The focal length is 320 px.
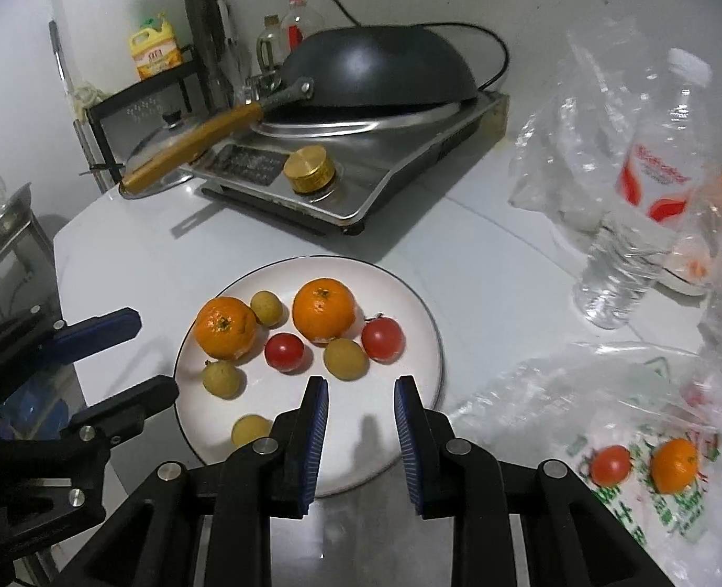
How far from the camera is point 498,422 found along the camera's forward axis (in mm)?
169

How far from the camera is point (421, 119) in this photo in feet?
1.01

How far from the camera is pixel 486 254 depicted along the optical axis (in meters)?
0.28

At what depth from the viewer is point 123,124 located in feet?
2.43

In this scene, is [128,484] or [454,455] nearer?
[454,455]

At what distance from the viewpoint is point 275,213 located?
0.35m

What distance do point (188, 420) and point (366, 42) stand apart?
1.384ft

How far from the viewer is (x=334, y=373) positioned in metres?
0.20

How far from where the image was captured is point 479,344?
223 millimetres

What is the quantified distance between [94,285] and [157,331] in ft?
0.59

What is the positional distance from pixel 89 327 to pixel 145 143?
1.992ft

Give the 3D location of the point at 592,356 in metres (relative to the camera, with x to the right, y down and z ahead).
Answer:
(0.151, 0.040, 0.168)

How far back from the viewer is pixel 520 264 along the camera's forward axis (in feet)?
0.90

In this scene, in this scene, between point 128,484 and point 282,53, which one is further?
point 282,53

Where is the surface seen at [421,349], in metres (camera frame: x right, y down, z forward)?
(0.038, 0.035, 0.199)

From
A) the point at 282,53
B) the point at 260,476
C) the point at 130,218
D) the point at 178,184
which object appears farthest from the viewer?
the point at 282,53

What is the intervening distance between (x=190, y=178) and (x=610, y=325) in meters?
0.61

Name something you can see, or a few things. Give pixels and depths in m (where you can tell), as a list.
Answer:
- induction cooker (365, 167): 0.257 m
- white plate (363, 422): 0.185 m
- upturned wok (376, 73): 0.310 m
- orange (675, 465)
- tomato (611, 465): 0.127 m
- clear bag (643, 461)
